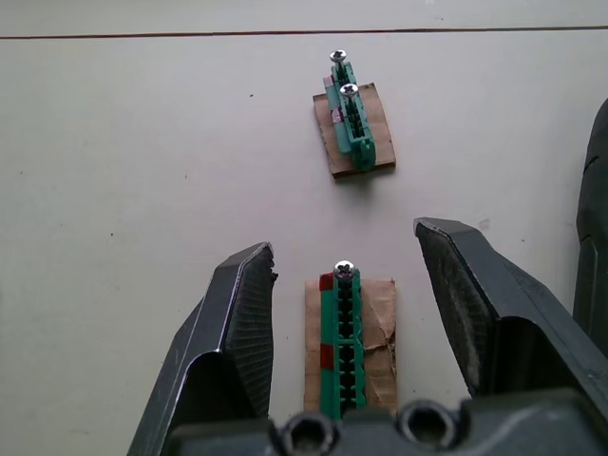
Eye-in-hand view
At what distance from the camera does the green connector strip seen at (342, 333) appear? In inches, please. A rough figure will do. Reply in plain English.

Measured from the camera, the green connector strip seen at (342, 333) is 4 in away.

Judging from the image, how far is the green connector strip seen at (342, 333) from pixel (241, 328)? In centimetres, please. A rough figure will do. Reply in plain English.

The real-world distance between the green connector strip seen at (342, 333) and pixel (241, 328) is approximately 4 cm.

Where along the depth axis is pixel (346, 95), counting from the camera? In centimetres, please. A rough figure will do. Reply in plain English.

The range from the camera to pixel (346, 95) is 13 cm.

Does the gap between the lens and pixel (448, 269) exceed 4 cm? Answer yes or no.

yes

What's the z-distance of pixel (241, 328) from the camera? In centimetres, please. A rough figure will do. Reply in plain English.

The distance between the lens and pixel (241, 328) is 7 cm.

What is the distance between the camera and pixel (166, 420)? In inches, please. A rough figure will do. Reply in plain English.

The z-distance from the camera to pixel (166, 420) is 2 in.

